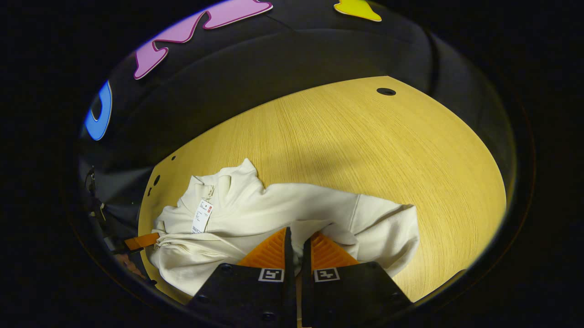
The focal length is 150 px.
Estimate the true distance between the garment at pixel (273, 205) and the point at (273, 166).
(A) 36.5 centimetres
(B) 8.4 centimetres
(C) 17.5 centimetres
B
Along the viewing direction, how far away is the point at (210, 109)?
(A) 110.5 centimetres
(B) 37.2 centimetres
(C) 190.5 centimetres
(D) 64.1 centimetres
B
Length of the straight line joining the tag at pixel (202, 216) and the table at pixel (387, 146)?
(A) 15.7 centimetres
(B) 23.5 centimetres
(C) 52.7 centimetres
(D) 35.2 centimetres
D
Is it the garment at pixel (273, 205) or the point at (273, 166) that's farther from the camera?
(A) the garment at pixel (273, 205)
(B) the point at (273, 166)
B
Please report the distance between the lens and the table at pixel (387, 146).
(A) 40.3 centimetres
(B) 20.5 centimetres
(C) 10.5 centimetres
B
I want to know how far the tag at pixel (202, 216) is from the camera.
(A) 10.0 centimetres
(B) 101.4 centimetres
(C) 46.8 centimetres
(D) 21.6 centimetres
D
the point at (198, 189) further from lens than the point at (323, 224)
(A) Yes
(B) No
A
Does the point at (258, 98) or the point at (238, 238) sit farther from the camera?
(A) the point at (238, 238)
(B) the point at (258, 98)
B
